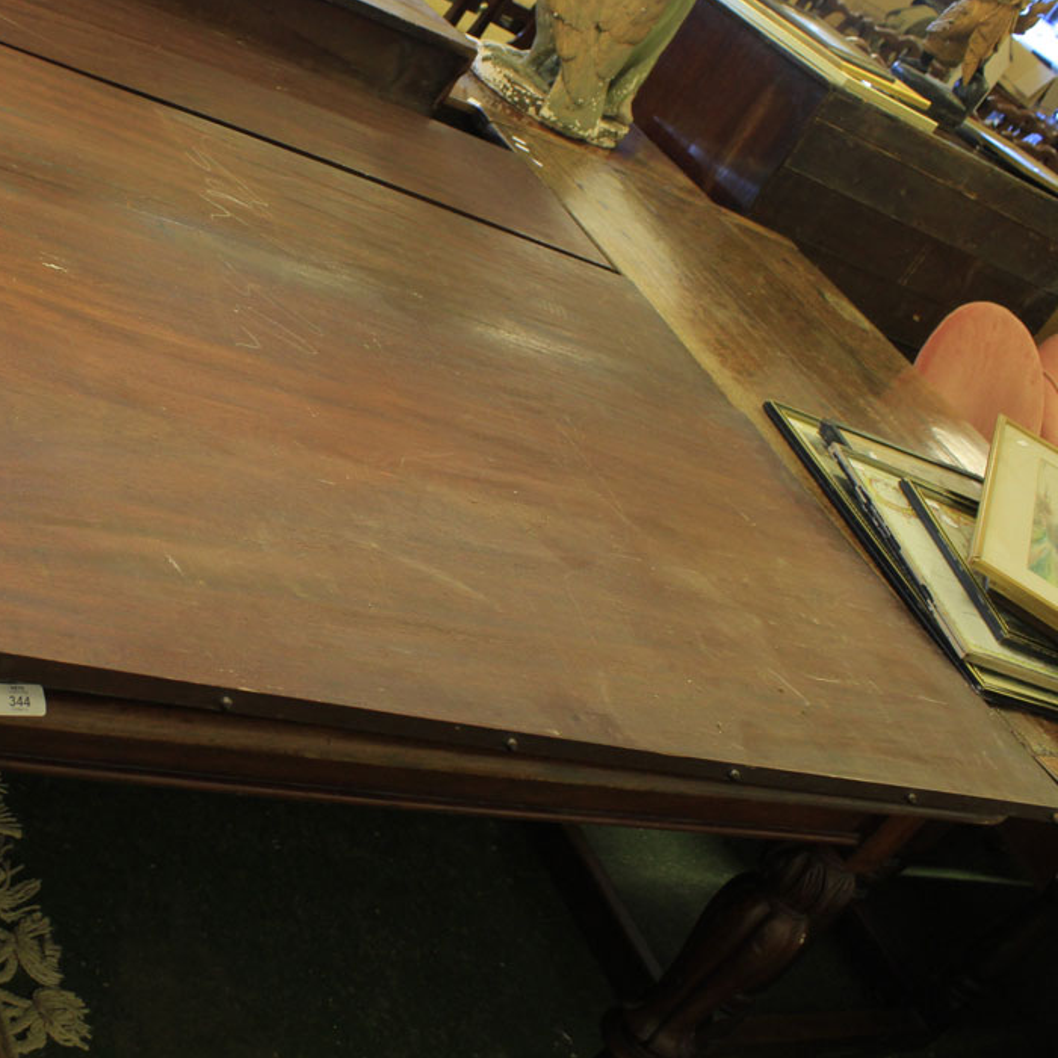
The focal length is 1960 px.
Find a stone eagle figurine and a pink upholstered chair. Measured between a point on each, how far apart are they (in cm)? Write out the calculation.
Stone eagle figurine: pixel (596, 0), depth ≈ 270.9 cm
Pink upholstered chair: pixel (989, 368), depth ≈ 278.5 cm
Gap across the image ≈ 76.1 cm
Depth gap = 278.5 - 270.9 = 7.6 cm
Total distance = sqrt(gap across the image^2 + depth gap^2) = sqrt(76.1^2 + 7.6^2) = 76.5 cm
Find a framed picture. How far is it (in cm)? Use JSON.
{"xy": [854, 440], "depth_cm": 214.9}
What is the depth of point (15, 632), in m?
1.442
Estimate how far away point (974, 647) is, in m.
1.884
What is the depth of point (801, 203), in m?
3.065
